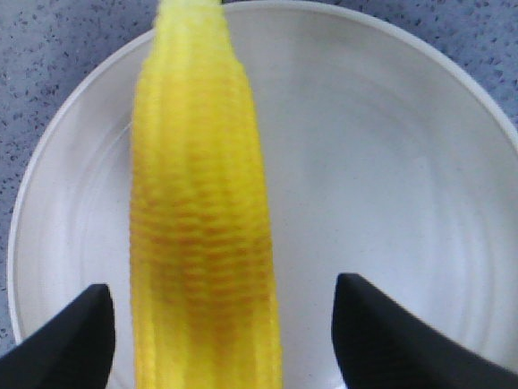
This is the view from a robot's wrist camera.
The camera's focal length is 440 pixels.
In the tool frame, what is the left/right and up/down move toward the cream plate at (375, 161) (cm)? Round it. Answer in a sentence.
Answer:
Lining up the fingers on the cream plate at (375, 161) means moving them 6 cm right and 2 cm up.
Is the cream plate at (375, 161) beyond where the jaws end up after a 4 cm advance along their pointing direction? (yes/no)
Answer:
yes
